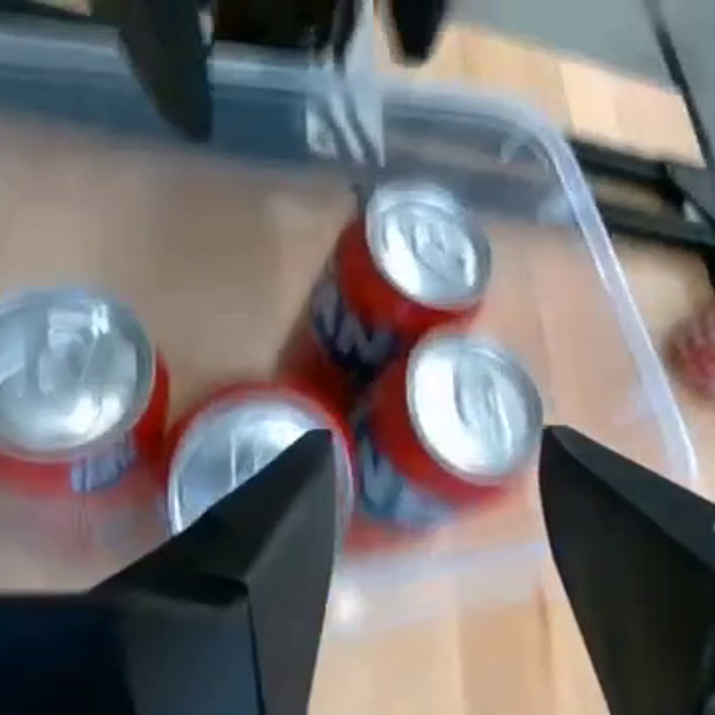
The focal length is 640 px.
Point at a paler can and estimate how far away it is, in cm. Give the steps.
Pixel: (52, 384)
Endpoints: (42, 497), (61, 287)
Apparent size = √((61 - 42)² + (497 - 287)²) = 211 px
Actual size ≈ 6.4 cm
Depth = focal length · actual size / apparent size = 640 · 6.4 / 211 = 19.4 cm
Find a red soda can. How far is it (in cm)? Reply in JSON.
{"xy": [402, 285], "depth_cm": 23.4}
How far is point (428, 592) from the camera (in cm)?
31.4
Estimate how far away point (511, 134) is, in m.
0.480
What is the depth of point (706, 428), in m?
0.422
